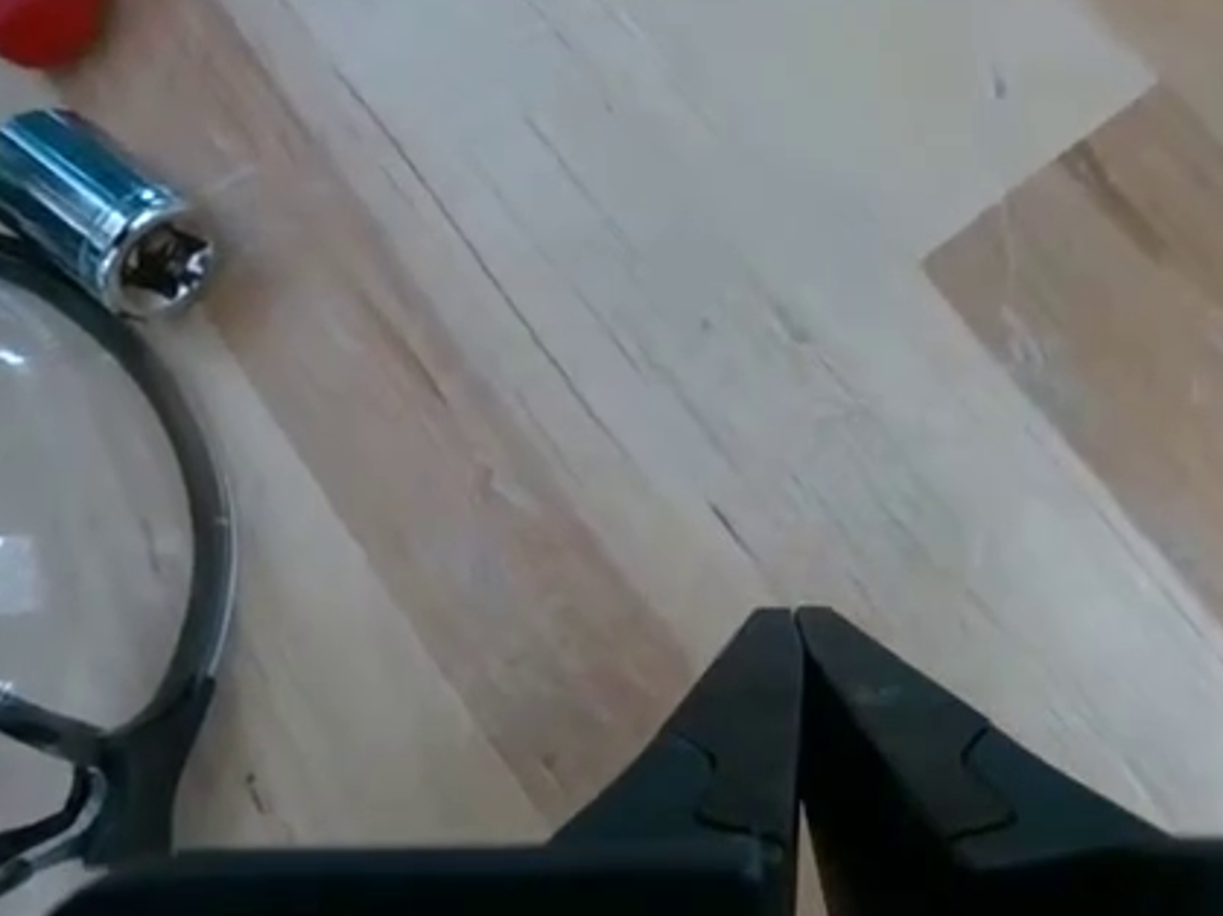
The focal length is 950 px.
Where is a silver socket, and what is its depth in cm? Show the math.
Position in the image: (91, 208)
Edges: (54, 263), (136, 160)
Apparent size = √((136 − 54)² + (263 − 160)²) = 132 px
Real size ≈ 1.8 cm
Depth = focal length × real size ÷ apparent size = 950 × 1.8 ÷ 132 = 13.0 cm
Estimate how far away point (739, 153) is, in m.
0.14
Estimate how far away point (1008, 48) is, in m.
0.14
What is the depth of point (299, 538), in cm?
13.6
